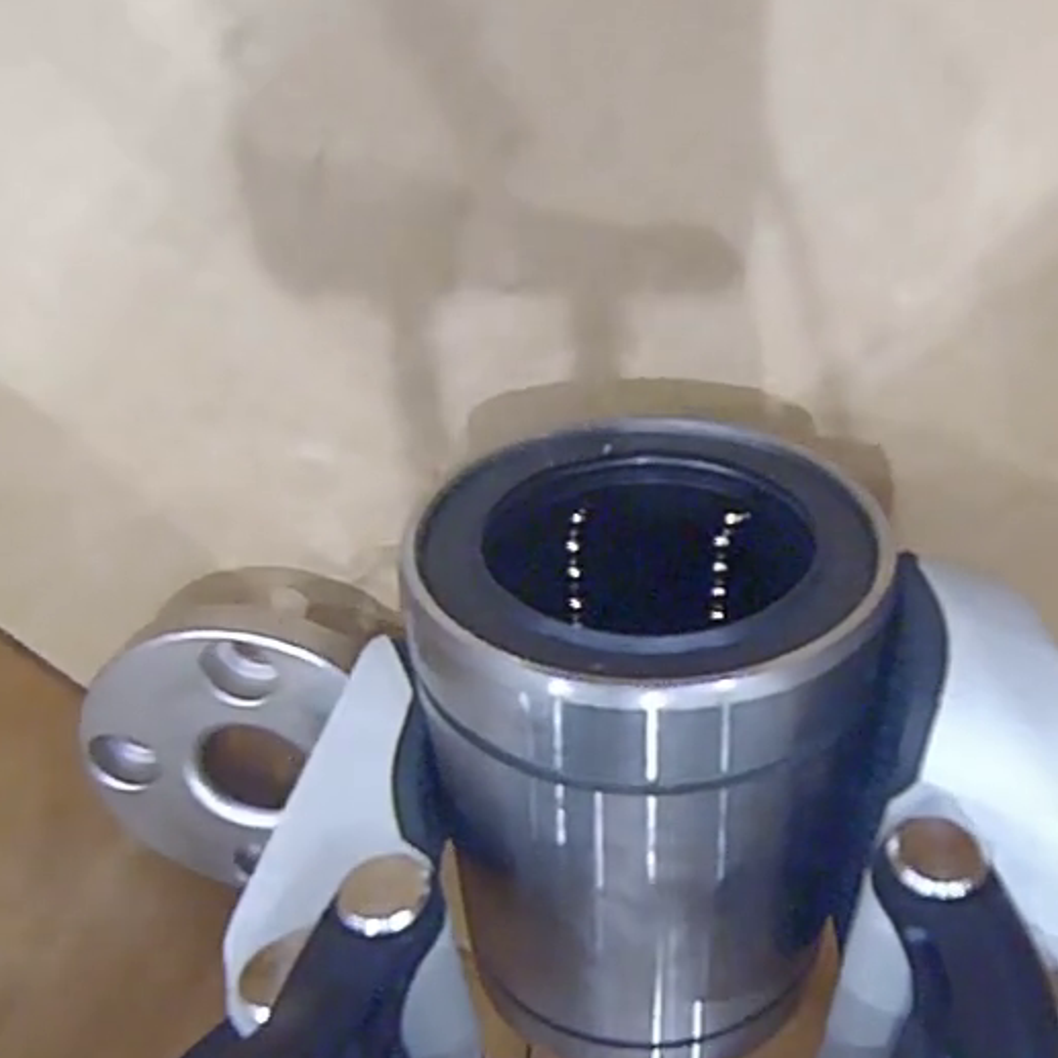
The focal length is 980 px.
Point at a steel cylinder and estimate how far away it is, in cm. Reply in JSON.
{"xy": [643, 752], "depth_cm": 9.0}
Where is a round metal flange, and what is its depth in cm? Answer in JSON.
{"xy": [195, 752], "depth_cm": 15.5}
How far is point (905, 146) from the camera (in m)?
0.123
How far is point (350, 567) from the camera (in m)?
0.160
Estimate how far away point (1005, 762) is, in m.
0.089
